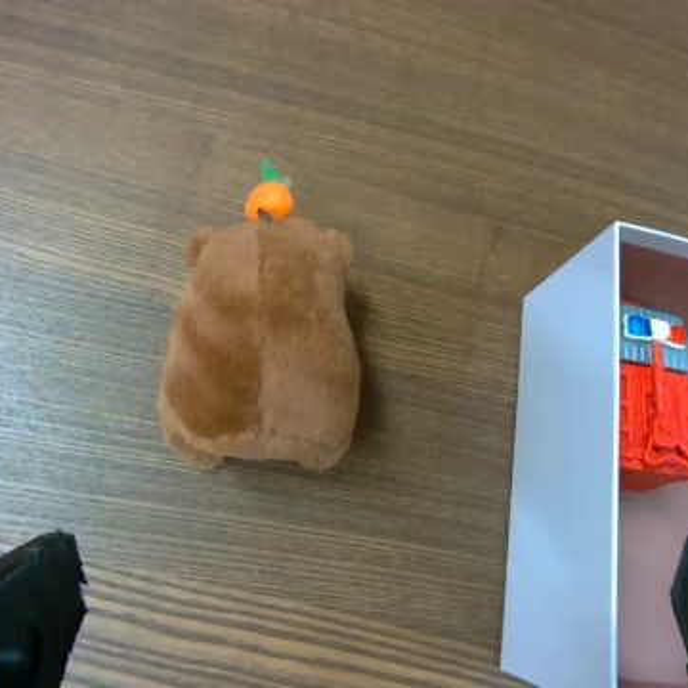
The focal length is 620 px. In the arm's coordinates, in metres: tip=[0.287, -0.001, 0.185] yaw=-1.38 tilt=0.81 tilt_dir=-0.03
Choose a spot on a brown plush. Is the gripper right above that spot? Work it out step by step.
Brown plush: pixel (258, 388)
Going straight down, the gripper lands at: (281, 558)
Gap right in the image ≈ -0.017 m
Gap up in the image ≈ 0.057 m
Image right, in the arm's axes = (cos(yaw), sin(yaw)) = (cos(-1.38), sin(-1.38)) = (0.190, -0.982)
Image up, in the arm's axes = (-sin(yaw), cos(yaw)) = (0.982, 0.190)
Move = gap right × image right + gap up × image up = -0.017 × (0.190, -0.982) + 0.057 × (0.982, 0.190) = (0.053, 0.028) m
Target = tip + move = (0.287, -0.001) + (0.053, 0.028) = (0.340, 0.027) m
Length of the move = √(0.053² + 0.028²) = 0.060 m
Lined up (within 0.02 m)? 0.060 ≥ 0.02, so no
